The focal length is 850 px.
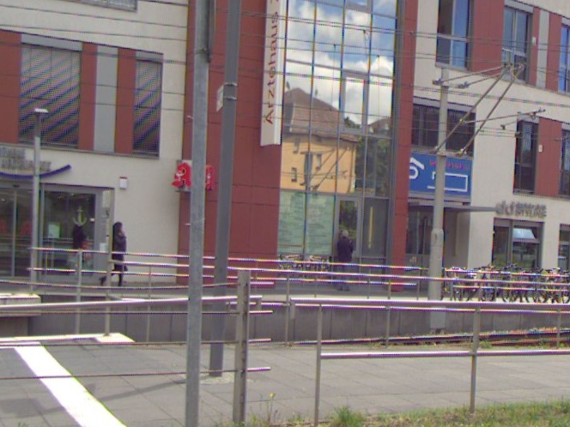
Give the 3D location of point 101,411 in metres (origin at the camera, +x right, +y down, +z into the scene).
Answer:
(-1.35, 1.42, 6.25)

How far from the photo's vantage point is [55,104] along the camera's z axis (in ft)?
79.6

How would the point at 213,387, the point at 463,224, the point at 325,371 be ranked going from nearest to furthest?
the point at 213,387, the point at 325,371, the point at 463,224

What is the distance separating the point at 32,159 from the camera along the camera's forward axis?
19.3 m

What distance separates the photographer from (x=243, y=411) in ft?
19.9

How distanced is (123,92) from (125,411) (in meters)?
19.5

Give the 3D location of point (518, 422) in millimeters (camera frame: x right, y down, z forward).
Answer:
(1875, 1616, 6636)

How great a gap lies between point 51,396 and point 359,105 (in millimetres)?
22143

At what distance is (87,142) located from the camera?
80.3 ft

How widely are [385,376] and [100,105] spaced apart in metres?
18.2

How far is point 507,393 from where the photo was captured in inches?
292

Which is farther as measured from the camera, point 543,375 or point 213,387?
point 543,375

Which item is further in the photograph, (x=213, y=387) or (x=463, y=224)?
(x=463, y=224)

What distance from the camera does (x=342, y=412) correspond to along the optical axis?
629 centimetres

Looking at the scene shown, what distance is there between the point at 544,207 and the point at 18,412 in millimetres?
29832

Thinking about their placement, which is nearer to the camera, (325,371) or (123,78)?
(325,371)

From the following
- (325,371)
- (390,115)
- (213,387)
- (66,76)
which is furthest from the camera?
(390,115)

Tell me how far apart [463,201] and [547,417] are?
2345cm

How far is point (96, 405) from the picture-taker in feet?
21.0

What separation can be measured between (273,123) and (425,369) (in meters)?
16.8

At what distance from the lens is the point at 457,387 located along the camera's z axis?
7.74 m

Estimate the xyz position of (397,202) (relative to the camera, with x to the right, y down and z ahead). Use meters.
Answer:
(3.79, -0.34, 28.16)

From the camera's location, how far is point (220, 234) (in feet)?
26.7
